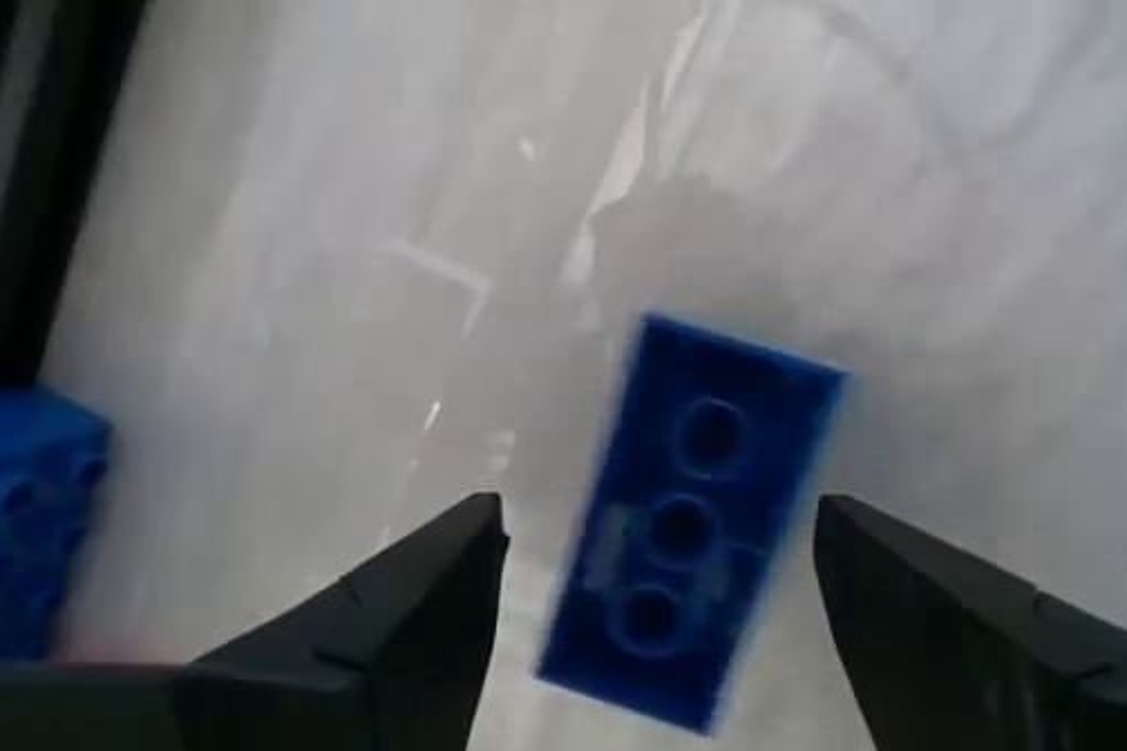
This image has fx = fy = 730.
Q: is the blue block at pixel x=730, y=403 over 0.048 metres wide
A: No
Q: What is the maximum extent of the blue block at pixel x=730, y=403? Round it.
A: 0.06 metres
